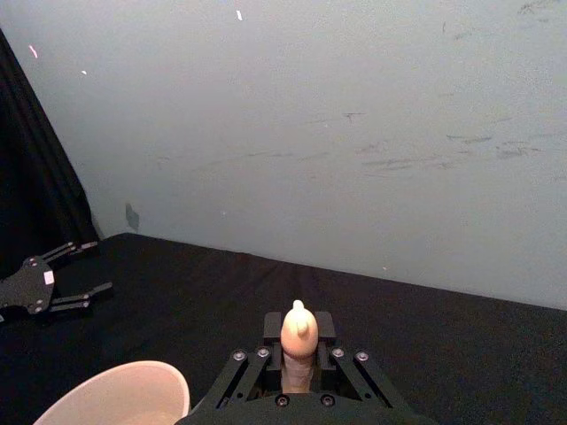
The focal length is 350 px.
> What is the depth value of point <194, 277>?
Options: 581 mm | 144 mm | 289 mm
581 mm
> How distant is point <223, 278> from point <330, 88>?
Options: 229 mm | 329 mm | 471 mm
329 mm
> Of point <159, 27> and point <353, 389>, which one is farther from the camera?
Options: point <159, 27> | point <353, 389>
point <159, 27>
> Point <15, 15> vs point <330, 88>: is the first one nearer the camera?
Options: Yes | No
No
